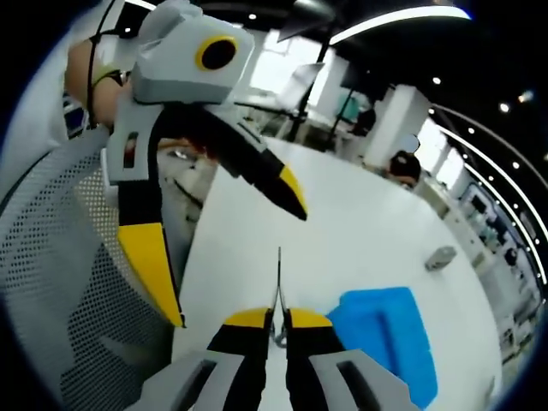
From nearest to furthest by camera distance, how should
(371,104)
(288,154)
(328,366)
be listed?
1. (328,366)
2. (288,154)
3. (371,104)

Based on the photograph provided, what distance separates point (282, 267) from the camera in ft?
0.721

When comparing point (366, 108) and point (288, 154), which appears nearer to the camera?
point (288, 154)

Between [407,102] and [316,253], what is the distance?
402.6cm

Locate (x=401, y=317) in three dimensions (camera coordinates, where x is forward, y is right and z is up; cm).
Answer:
(16.9, 16.3, -12.7)

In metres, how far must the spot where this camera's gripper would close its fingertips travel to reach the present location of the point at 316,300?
0.091

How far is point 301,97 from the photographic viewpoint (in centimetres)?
55.0

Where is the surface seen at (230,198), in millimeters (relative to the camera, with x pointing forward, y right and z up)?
(289, -74, 35)

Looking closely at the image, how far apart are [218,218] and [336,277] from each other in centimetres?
18.3

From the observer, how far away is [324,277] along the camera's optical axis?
8.92 inches

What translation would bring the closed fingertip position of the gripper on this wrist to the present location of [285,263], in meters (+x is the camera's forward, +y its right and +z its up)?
(0.101, 0.008, 0.006)

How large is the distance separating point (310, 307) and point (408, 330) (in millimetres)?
138

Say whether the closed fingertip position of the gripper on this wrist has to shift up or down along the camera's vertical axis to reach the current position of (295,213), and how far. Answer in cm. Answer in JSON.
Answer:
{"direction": "up", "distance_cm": 6.7}

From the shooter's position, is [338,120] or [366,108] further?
[366,108]

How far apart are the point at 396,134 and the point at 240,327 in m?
3.972

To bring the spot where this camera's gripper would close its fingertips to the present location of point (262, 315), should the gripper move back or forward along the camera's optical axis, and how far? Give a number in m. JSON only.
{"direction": "back", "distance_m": 0.037}

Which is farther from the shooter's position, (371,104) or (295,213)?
(371,104)

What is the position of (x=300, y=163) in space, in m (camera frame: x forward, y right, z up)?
(0.500, 0.071, 0.159)

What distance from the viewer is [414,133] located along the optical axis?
2.637 m

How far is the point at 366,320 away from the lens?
0.608 feet

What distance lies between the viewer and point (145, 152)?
7.1cm

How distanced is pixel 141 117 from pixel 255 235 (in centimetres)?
19.9

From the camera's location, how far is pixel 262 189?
0.153 m

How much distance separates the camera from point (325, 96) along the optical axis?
3.168 meters

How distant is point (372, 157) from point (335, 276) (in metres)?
4.034

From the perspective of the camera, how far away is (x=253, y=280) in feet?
0.638

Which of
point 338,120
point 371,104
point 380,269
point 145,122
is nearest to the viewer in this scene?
point 145,122
